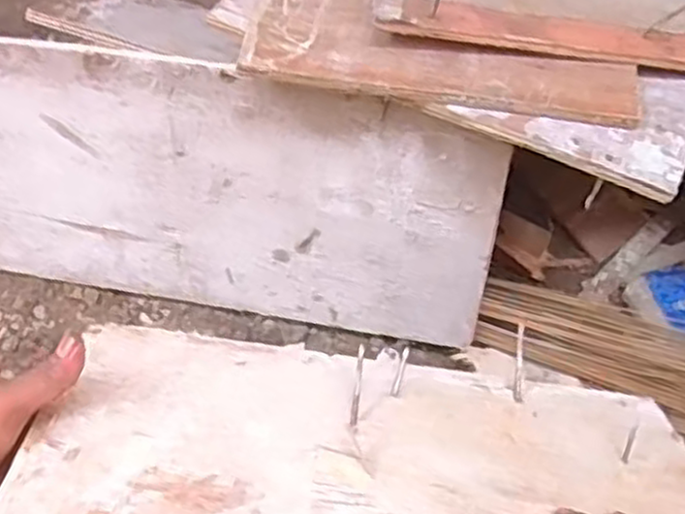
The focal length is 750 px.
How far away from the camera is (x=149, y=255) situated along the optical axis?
0.882 m

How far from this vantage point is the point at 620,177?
60.6 cm

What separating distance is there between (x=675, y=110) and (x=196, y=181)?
0.461 metres

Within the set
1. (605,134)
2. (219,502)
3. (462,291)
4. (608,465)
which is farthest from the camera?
(462,291)

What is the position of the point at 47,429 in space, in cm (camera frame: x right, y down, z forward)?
(-17.7, 10.4, 44.9)

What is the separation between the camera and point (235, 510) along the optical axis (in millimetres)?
405

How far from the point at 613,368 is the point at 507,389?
14.47 inches

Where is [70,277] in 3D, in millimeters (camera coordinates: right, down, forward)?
(-340, 29, 953)

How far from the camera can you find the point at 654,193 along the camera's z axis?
1.974 ft

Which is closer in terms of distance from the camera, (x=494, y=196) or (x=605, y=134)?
(x=605, y=134)

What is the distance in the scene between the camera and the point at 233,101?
28.06 inches

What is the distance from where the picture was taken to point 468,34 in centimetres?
64.7

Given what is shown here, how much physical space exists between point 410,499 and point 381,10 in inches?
15.48

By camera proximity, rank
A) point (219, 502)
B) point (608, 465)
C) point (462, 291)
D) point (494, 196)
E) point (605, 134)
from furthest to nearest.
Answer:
point (462, 291), point (494, 196), point (605, 134), point (608, 465), point (219, 502)

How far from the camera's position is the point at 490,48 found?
652 mm

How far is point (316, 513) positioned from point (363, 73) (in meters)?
0.381

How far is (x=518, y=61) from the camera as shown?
0.647 metres

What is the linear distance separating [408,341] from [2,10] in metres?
0.770

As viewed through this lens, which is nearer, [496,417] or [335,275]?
[496,417]

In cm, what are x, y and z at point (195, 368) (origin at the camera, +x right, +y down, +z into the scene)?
(-10.4, 7.9, 52.9)

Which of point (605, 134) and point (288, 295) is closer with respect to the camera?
point (605, 134)

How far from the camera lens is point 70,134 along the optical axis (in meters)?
0.792

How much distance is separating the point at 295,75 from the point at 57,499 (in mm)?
391
